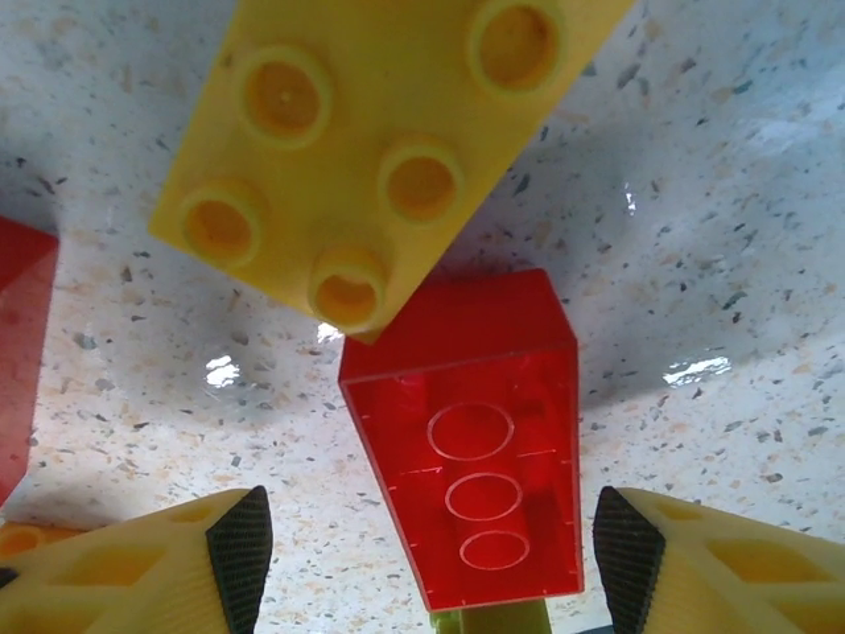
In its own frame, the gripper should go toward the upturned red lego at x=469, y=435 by 0.6 cm right and 2.1 cm up.
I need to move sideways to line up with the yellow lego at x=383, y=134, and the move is 0.6 cm left.
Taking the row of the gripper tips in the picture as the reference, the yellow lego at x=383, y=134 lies above it.
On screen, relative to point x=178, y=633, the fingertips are higher.
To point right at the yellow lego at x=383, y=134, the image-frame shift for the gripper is up.
